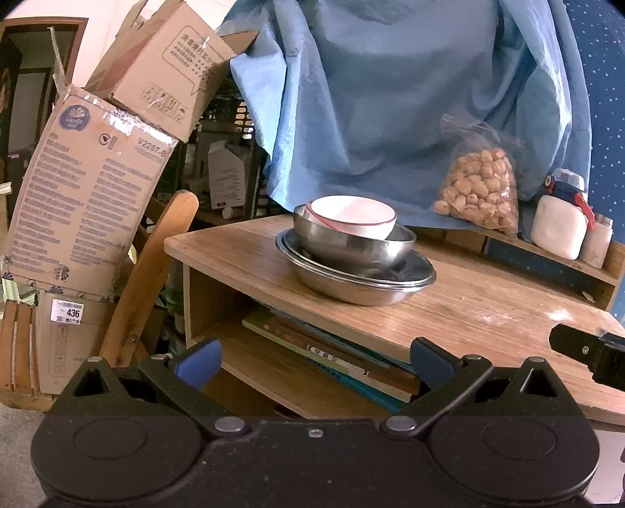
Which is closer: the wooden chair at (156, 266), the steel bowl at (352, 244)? steel bowl
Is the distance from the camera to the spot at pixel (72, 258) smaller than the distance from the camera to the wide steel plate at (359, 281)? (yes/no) No
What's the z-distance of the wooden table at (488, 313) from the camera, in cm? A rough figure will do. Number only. 28
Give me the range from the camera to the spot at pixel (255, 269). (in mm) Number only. 287
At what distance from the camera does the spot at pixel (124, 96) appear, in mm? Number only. 292
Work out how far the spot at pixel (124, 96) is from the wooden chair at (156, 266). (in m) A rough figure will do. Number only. 0.27
